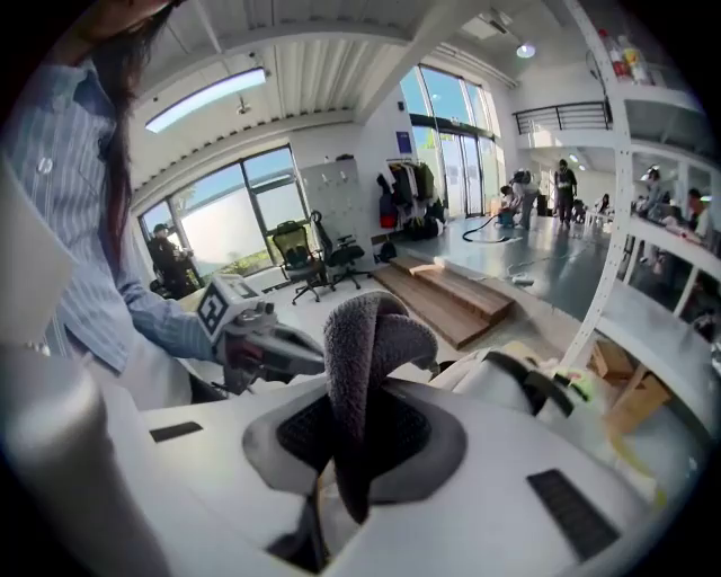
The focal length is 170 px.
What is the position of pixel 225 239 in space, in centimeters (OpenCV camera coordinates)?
(-253.0, -101.0, 265.9)

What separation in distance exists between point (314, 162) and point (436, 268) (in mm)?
2544

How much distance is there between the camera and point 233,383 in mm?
192

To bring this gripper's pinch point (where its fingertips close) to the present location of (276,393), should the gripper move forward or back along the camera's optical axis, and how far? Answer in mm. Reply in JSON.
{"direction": "back", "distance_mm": 34}

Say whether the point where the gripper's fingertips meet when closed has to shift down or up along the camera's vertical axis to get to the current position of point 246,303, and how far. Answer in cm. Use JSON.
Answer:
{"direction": "up", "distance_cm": 3.9}

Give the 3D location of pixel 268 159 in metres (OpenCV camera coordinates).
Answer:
(-1.660, -2.434, 2.418)

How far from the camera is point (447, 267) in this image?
1937 millimetres

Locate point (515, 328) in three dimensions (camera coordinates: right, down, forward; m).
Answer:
(1.340, 0.307, 1.149)

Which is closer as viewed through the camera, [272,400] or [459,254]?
[272,400]

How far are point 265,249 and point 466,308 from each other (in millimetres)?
3354

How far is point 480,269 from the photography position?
156.3 centimetres

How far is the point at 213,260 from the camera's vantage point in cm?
269.8

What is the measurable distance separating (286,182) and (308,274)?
194.4 cm

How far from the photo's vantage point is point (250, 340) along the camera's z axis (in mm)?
178

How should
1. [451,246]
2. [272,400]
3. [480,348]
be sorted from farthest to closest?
[451,246] → [480,348] → [272,400]

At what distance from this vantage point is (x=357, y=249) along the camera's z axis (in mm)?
2459

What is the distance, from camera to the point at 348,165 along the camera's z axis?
90.63 inches

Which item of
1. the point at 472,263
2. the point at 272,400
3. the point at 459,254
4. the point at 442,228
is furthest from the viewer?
the point at 442,228

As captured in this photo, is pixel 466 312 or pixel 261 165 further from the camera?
pixel 261 165

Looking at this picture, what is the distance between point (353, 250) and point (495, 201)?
484.7 centimetres

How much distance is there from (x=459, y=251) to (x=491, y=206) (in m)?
3.702

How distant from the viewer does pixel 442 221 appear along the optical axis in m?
3.243

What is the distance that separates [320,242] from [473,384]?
8.095ft

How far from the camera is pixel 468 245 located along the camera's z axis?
7.470 feet

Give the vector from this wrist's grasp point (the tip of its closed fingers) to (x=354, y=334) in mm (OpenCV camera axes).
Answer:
(5, -35, -32)

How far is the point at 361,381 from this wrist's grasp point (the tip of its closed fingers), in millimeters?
36

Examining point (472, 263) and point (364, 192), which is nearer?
point (472, 263)
